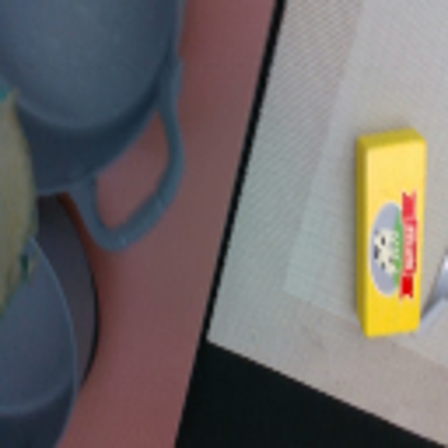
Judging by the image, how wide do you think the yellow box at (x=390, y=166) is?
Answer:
4.2 cm.
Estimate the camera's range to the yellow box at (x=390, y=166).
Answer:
27.2 cm.
